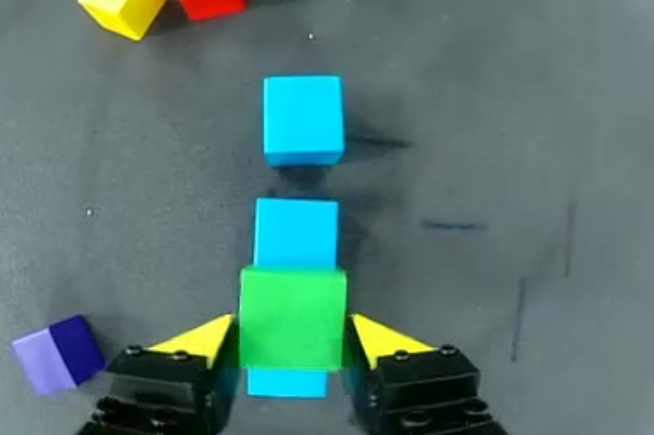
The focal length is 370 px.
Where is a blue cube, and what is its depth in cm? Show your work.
Position in the image: (303, 107)
Edges: (264, 120), (343, 120)
Apparent span = 343 - 264 = 79 px
True span ≈ 2.9 cm
Depth = focal length × true span / apparent span = 370 × 2.9 / 79 = 13.6 cm
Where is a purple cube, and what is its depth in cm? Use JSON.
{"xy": [58, 357], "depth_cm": 12.3}
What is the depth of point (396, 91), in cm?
16.9
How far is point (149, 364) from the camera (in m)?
0.07
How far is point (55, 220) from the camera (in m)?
0.16
